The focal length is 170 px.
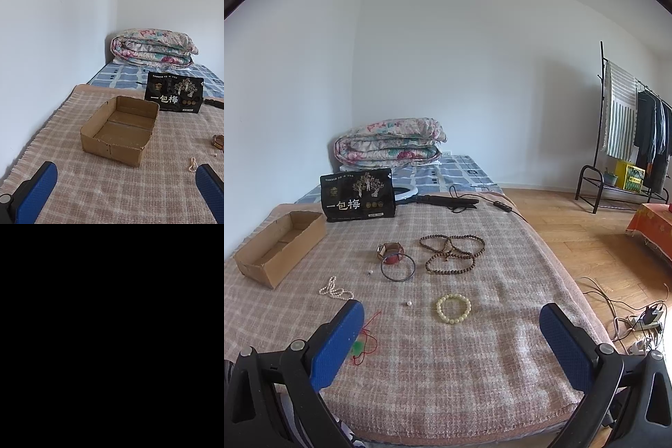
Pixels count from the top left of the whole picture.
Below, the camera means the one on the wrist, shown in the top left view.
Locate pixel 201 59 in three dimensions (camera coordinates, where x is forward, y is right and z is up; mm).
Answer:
(1646, 1014, 613)

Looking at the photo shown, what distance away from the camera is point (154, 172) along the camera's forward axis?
1.230 feet

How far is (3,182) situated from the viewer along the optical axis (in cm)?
34.6

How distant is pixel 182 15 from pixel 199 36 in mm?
298

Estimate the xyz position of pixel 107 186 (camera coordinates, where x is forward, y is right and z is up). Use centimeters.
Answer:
(34.4, -1.2, -16.4)

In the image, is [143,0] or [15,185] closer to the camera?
[15,185]

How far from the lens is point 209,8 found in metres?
1.350

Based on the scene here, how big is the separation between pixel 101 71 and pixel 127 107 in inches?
26.55

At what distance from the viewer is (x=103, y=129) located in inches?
20.71

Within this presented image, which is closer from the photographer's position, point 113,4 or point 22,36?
point 22,36

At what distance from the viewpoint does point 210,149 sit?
432 millimetres

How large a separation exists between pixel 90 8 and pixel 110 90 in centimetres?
51.4

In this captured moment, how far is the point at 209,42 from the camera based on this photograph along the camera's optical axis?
1533 mm

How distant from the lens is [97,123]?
0.506 m

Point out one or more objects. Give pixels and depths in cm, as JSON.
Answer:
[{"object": "cardboard box", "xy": [120, 130], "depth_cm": 52.3}]

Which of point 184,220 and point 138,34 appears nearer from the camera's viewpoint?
point 184,220

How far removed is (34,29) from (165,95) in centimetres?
52.1

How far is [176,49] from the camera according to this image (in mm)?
1236
